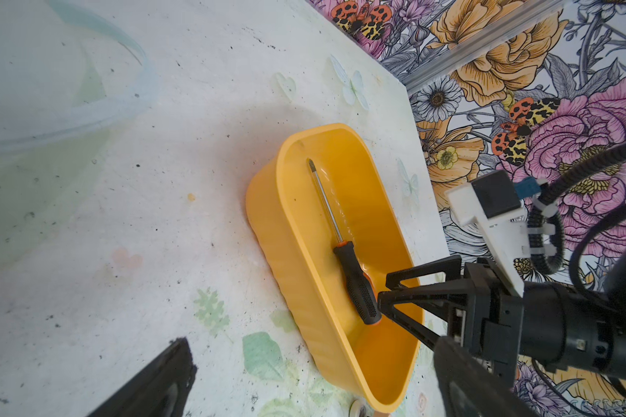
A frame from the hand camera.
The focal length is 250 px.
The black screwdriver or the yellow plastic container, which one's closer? The yellow plastic container
